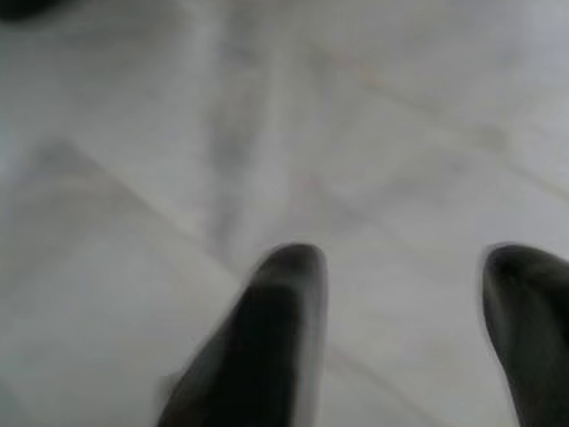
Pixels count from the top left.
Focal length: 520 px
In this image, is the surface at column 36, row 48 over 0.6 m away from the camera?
yes
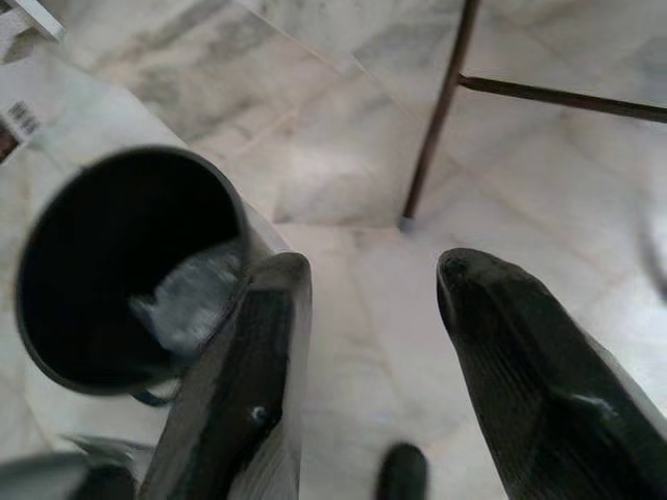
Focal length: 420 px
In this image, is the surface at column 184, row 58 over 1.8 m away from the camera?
no
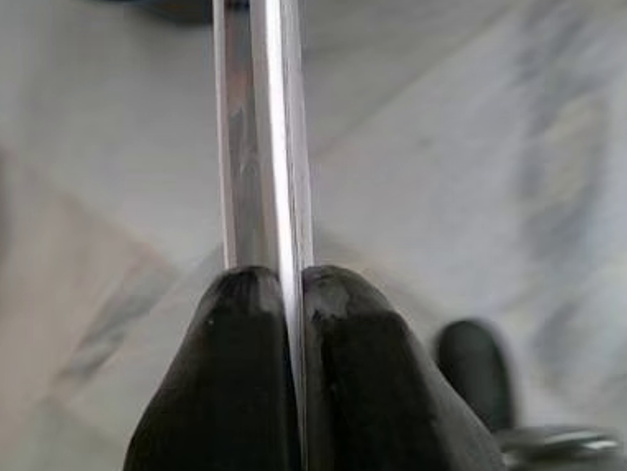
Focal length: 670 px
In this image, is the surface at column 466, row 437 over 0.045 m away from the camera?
yes
